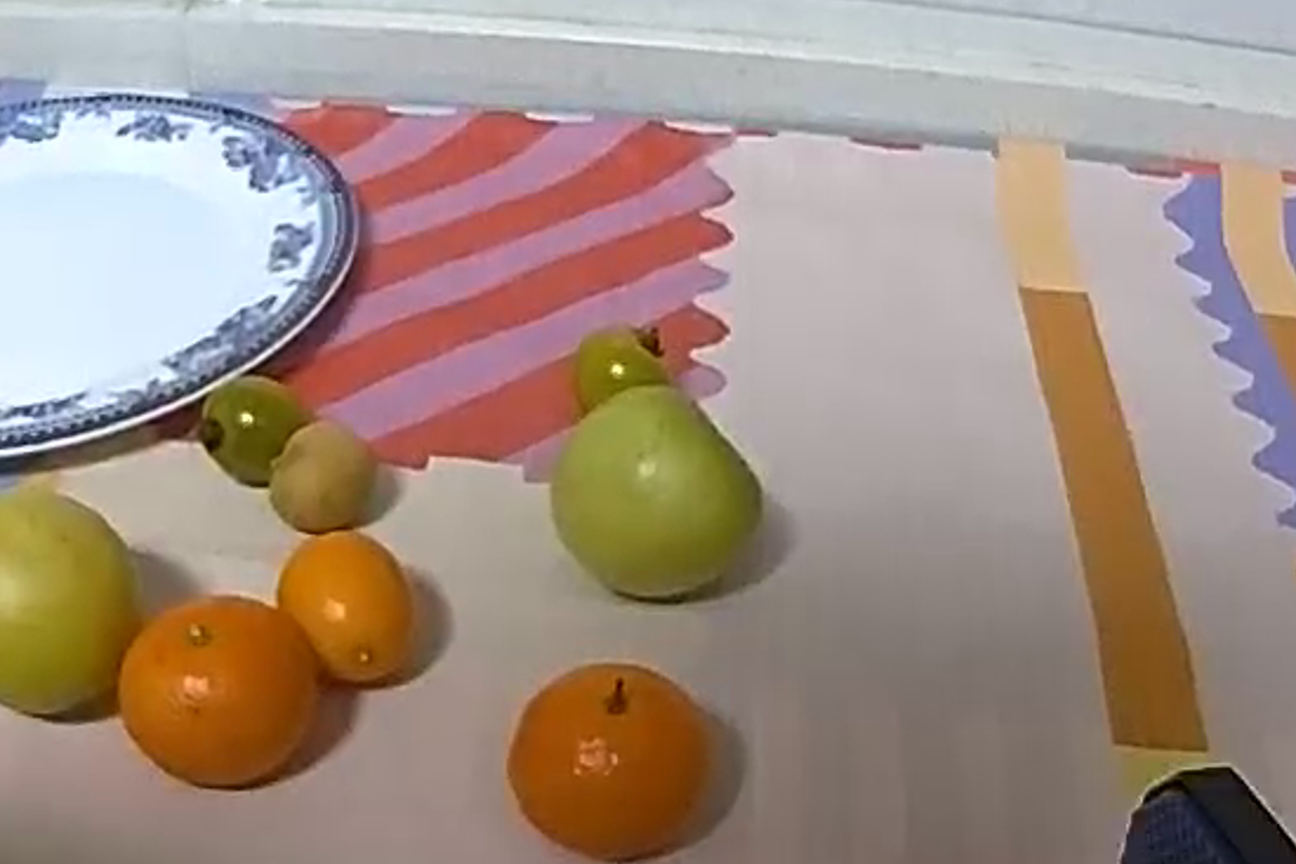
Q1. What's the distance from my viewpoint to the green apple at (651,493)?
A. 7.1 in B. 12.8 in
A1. B. 12.8 in

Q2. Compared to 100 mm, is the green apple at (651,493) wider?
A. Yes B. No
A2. B. No

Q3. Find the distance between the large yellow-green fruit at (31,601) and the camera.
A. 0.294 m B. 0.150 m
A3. A. 0.294 m

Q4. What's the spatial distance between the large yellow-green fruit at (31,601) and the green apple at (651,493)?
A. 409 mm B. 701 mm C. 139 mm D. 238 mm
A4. C. 139 mm

